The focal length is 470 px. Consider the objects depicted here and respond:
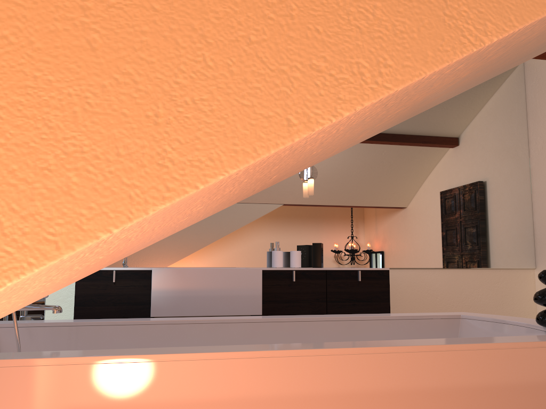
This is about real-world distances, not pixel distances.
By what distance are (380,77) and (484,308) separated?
3.55 meters

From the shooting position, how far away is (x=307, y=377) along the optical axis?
48.1 inches

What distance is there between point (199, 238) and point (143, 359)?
200 cm

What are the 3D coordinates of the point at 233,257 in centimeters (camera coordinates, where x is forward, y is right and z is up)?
(315, -27, -23)

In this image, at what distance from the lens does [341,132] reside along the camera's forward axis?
439 mm

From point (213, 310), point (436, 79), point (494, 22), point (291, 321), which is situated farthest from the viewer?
point (213, 310)

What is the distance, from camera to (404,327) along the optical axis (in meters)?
2.02

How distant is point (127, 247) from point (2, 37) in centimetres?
20

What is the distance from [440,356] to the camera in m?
1.29

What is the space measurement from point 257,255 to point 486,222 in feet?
5.75

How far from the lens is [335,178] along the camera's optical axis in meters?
3.35

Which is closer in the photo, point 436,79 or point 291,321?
point 436,79

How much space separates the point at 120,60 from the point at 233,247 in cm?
286

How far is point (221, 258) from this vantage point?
3137 mm

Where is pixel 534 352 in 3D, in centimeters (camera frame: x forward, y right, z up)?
(135, 74, -37)

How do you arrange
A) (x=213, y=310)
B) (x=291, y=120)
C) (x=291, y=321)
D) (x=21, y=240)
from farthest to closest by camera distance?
(x=213, y=310)
(x=291, y=321)
(x=291, y=120)
(x=21, y=240)

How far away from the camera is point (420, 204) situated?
11.3ft

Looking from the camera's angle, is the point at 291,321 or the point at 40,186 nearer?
the point at 40,186

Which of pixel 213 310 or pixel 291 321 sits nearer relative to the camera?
pixel 291 321

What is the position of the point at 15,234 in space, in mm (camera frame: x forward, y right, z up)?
(289, -158, -7)

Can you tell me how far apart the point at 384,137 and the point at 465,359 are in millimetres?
2399

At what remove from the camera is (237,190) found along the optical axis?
45 cm

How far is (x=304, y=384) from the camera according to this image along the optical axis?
1220 millimetres
